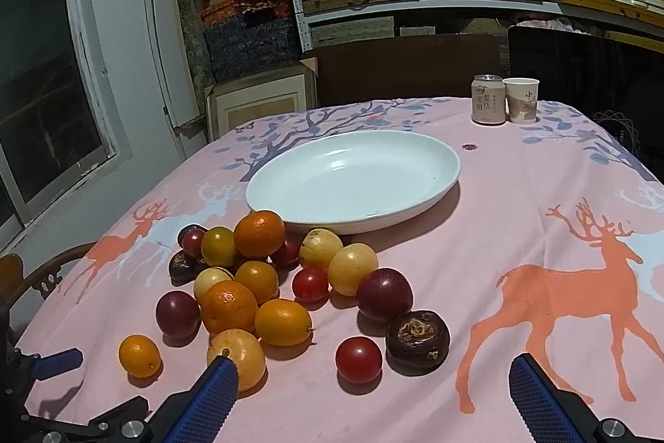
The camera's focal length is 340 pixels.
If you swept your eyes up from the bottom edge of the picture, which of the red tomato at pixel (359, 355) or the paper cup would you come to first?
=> the red tomato
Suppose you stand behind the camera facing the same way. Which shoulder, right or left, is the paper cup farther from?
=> left
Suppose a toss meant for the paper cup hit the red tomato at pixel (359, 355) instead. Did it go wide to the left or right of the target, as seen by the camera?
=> left
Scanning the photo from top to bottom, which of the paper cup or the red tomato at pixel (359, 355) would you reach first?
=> the paper cup
